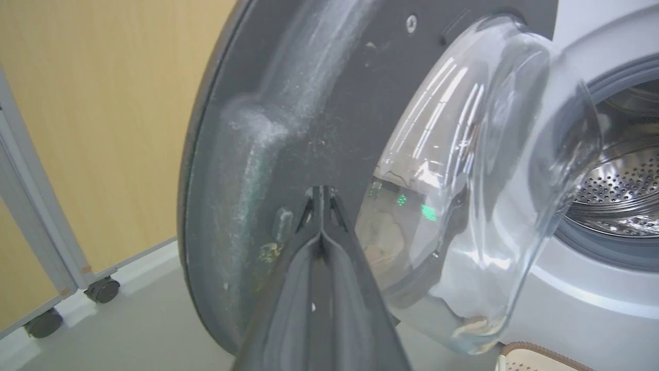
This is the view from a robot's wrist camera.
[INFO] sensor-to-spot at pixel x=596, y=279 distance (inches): 16.4
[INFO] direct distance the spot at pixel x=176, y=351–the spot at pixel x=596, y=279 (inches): 33.9
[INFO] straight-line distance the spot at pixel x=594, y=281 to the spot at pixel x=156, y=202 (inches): 39.1
